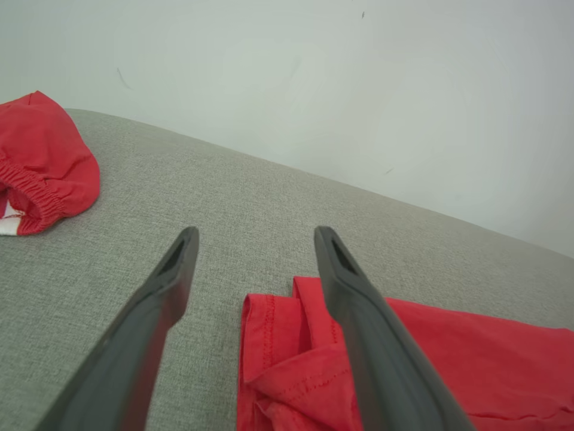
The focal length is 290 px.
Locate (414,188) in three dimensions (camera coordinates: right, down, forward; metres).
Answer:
(0.265, -0.058, 0.656)

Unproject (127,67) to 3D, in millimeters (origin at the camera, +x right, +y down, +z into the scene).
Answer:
(-287, -266, 487)

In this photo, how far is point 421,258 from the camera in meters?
0.32

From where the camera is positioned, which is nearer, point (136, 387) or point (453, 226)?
point (136, 387)

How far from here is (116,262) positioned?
18.3 centimetres

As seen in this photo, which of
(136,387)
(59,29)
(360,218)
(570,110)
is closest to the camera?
(136,387)

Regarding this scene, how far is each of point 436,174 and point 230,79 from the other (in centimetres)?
45.4

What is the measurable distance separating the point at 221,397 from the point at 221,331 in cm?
3.5

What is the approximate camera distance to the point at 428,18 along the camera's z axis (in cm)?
49.0

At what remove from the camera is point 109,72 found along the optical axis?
0.49 m

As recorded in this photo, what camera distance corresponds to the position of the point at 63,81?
490 mm

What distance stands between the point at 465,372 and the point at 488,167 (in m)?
0.55

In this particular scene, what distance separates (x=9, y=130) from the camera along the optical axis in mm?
176

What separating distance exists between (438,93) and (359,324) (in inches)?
23.47

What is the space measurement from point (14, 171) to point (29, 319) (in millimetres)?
95

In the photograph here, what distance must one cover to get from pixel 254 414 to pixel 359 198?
30.7cm

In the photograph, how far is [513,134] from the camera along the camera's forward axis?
0.60m

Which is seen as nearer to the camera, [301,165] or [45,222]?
[45,222]

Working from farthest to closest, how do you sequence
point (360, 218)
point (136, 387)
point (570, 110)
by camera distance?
point (570, 110) > point (360, 218) > point (136, 387)

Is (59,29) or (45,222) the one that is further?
(59,29)

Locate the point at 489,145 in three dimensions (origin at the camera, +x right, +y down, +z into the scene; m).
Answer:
(0.395, -0.137, 0.614)

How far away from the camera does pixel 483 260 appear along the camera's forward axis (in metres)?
0.38

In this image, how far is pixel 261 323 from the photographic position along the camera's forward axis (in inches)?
6.87
